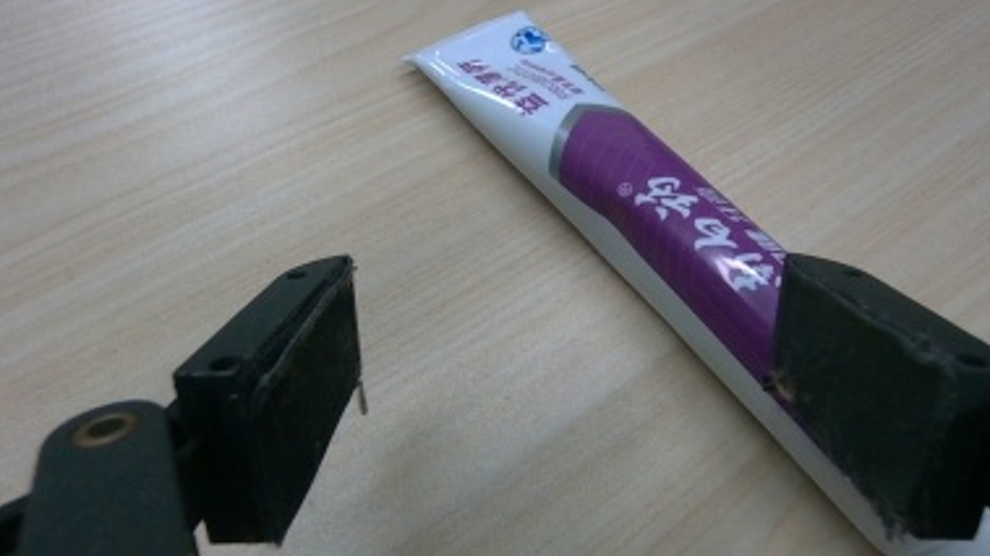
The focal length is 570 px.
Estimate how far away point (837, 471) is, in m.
0.09
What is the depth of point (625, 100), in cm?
18.1
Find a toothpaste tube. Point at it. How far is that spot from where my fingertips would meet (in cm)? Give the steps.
Where the fingertips would meet: pixel (570, 283), depth ≈ 11.4 cm
Toothpaste tube: pixel (667, 228), depth ≈ 12.5 cm
Forward = object depth − fingertip depth = 12.5 − 11.4 = 1.1 cm
Right of the fingertips ≈ 2.2 cm
Down from the fingertips ≈ -1.1 cm
Distance = √(forward² + right² + down²) = √(1.1² + 2.2² + (-1.1)²) = 2.7 cm
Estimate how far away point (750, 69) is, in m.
0.19
